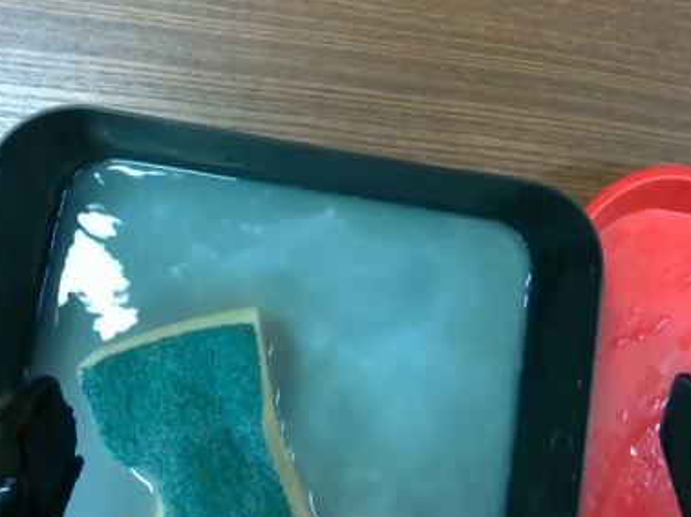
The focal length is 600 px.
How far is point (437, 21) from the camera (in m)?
0.24
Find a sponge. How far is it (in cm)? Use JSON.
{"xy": [174, 382], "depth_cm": 17.6}
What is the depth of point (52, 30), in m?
0.22
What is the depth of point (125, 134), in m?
0.19
